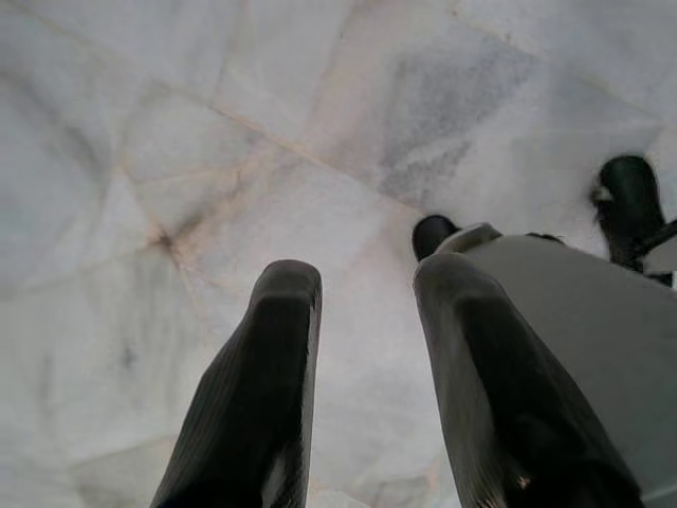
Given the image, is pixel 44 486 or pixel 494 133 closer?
pixel 494 133

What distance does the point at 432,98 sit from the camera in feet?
1.930

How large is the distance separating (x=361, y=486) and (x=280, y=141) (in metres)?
0.562

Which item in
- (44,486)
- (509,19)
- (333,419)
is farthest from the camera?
(44,486)

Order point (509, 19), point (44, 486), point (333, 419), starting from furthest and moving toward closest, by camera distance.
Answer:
point (44, 486) → point (333, 419) → point (509, 19)

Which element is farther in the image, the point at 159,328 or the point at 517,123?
the point at 159,328

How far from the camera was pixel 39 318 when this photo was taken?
0.739m

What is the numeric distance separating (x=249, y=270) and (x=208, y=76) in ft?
0.954

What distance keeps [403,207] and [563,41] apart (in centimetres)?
29.8

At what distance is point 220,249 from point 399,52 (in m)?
0.385

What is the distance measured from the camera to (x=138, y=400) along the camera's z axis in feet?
2.401

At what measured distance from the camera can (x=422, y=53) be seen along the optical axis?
22.88 inches

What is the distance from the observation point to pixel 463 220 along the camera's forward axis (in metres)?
0.611

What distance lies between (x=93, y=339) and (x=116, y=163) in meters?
0.302

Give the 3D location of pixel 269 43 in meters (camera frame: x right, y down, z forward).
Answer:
(-0.108, -0.297, 0.604)

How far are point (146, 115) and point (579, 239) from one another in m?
0.655

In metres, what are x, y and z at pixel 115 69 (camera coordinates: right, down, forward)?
(-0.346, -0.278, 0.640)

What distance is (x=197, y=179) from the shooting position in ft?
2.123

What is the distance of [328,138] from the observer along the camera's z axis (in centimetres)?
61.3

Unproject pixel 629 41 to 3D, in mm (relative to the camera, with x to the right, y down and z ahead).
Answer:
(366, -273, 551)

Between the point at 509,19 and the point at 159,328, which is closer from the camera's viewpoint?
the point at 509,19

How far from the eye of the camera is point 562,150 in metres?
0.580

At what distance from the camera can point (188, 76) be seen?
0.625m
